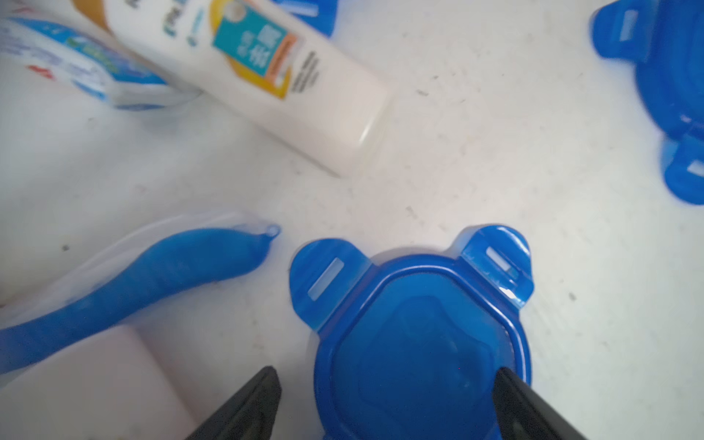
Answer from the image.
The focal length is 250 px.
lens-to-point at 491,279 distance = 10.1 centimetres
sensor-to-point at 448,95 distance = 11.0 centimetres
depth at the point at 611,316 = 10.5 centimetres
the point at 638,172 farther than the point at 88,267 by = 2.2 centimetres
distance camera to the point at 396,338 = 9.6 centimetres
